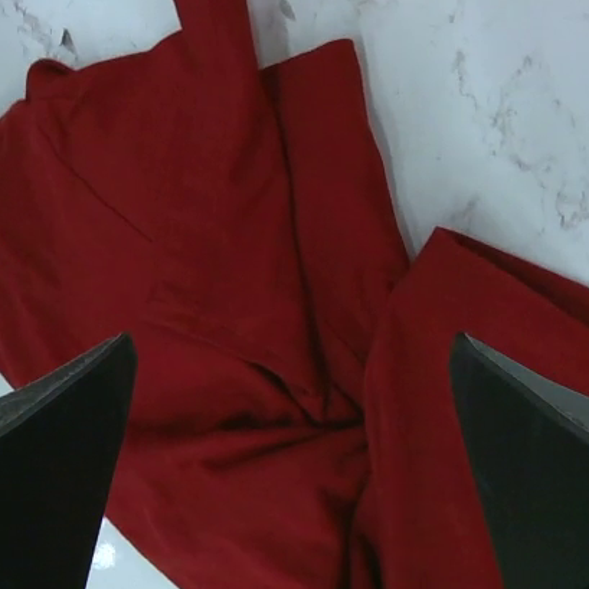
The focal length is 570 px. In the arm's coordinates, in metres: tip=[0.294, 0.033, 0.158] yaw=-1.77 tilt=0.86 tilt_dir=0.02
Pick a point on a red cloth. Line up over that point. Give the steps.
Red cloth: at (179, 198)
Spot straight below the gripper: (357, 305)
Error right in the image ≈ -0.089 m
Error up in the image ≈ 0.055 m
Image right, in the arm's axes = (cos(yaw), sin(yaw)) = (cos(-1.77), sin(-1.77)) = (-0.198, -0.980)
Image up, in the arm's axes = (-sin(yaw), cos(yaw)) = (0.980, -0.198)
Move = error right × image right + error up × image up = -0.089 × (-0.198, -0.980) + 0.055 × (0.980, -0.198) = (0.072, 0.076) m
Goal = tip + move = (0.294, 0.033) + (0.072, 0.076) = (0.366, 0.109) m
Distance to move = √(0.072² + 0.076²) = 0.105 m
Lined up before the move (within 0.02 m)? 0.105 ≥ 0.02, so no
